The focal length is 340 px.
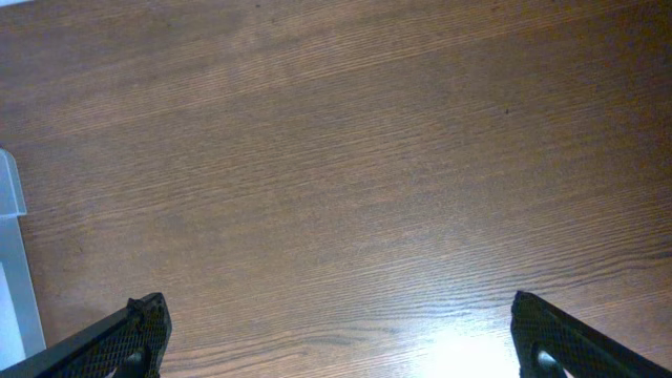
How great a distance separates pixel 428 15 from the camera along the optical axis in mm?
359

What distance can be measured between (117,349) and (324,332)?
0.289 metres

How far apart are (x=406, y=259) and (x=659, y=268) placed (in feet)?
0.854

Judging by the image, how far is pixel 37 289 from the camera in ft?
1.123

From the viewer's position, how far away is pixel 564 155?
1.155 ft

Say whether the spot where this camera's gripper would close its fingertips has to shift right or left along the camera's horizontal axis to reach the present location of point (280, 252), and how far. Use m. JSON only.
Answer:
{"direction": "left", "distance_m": 0.053}

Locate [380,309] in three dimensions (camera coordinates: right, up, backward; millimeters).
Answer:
(48, -123, -343)

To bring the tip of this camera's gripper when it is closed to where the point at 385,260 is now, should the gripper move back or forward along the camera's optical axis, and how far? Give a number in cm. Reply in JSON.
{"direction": "forward", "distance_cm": 25.1}

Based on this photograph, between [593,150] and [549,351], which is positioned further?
[593,150]

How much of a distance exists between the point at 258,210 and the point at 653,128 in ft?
1.378

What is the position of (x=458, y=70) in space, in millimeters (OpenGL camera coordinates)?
(132, 123, -356)

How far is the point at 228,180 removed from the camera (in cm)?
34.9

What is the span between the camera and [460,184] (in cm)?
35.0

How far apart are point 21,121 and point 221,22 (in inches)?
9.09

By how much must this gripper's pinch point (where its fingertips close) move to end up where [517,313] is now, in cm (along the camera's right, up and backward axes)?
(4.9, 0.2, 0.5)

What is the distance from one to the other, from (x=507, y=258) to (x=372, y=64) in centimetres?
24.4

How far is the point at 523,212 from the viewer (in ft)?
1.144

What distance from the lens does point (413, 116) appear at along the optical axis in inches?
13.91

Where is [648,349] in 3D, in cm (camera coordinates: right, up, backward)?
(31.9, -16.3, -34.2)

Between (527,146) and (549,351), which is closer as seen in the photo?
(549,351)

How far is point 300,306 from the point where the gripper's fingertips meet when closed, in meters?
0.264

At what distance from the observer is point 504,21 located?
1.178 feet

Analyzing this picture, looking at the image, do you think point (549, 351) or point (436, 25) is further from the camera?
point (436, 25)

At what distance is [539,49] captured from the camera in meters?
0.358

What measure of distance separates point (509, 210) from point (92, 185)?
1.410 feet
